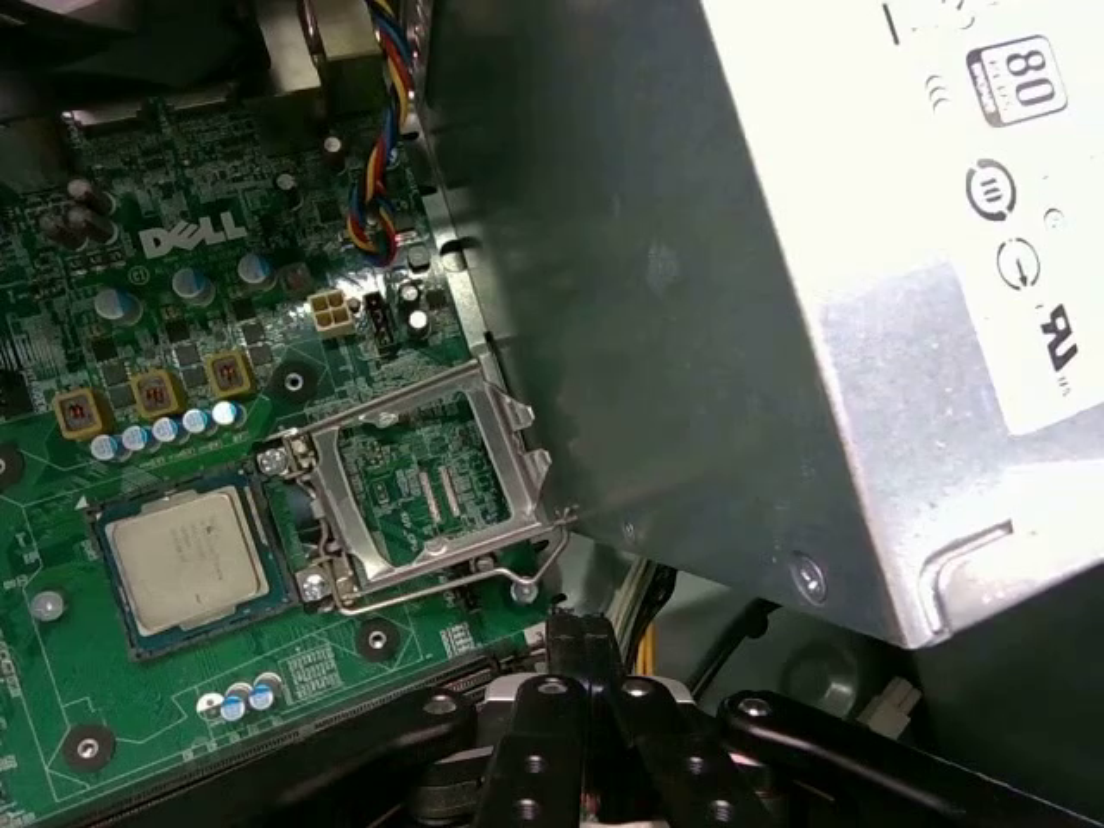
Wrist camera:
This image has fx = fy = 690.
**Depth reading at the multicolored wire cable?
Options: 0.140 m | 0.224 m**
0.140 m

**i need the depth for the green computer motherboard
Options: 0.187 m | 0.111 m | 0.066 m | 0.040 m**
0.187 m

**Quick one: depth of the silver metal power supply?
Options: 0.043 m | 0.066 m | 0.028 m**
0.066 m

